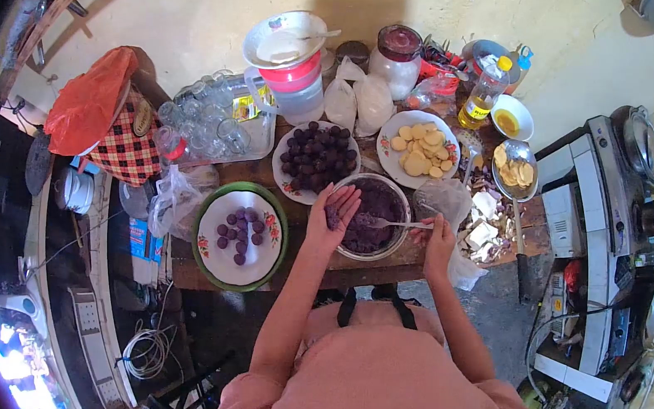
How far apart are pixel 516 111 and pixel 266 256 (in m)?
0.795

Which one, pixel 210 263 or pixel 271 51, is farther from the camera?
pixel 210 263

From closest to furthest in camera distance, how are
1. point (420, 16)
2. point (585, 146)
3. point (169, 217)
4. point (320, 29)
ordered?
point (320, 29) → point (420, 16) → point (169, 217) → point (585, 146)

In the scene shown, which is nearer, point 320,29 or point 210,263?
point 320,29

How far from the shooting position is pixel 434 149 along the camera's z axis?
0.581m

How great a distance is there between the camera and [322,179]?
0.581m

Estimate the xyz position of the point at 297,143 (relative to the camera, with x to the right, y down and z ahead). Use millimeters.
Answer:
(-74, -148, 620)

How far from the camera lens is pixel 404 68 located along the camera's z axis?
0.558 m

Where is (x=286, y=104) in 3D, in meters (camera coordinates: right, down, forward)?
(-0.098, -0.233, 0.565)

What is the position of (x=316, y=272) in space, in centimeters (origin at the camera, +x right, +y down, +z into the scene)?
(-1.8, 11.2, 41.2)

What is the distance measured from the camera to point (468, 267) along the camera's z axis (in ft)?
1.650

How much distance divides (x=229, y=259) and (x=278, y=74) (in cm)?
41.7

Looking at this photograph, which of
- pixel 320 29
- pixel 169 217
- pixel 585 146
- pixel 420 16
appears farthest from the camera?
pixel 585 146

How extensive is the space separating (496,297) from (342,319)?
1321 mm

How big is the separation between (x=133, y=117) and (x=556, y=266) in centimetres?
230.4

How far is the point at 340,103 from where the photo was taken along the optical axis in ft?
1.856

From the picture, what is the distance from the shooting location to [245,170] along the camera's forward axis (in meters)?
0.674

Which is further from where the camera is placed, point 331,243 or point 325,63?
point 325,63

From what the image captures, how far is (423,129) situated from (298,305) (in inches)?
19.14

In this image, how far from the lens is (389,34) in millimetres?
475

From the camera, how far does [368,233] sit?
0.541 metres

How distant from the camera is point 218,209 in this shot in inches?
23.09

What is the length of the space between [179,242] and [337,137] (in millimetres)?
518
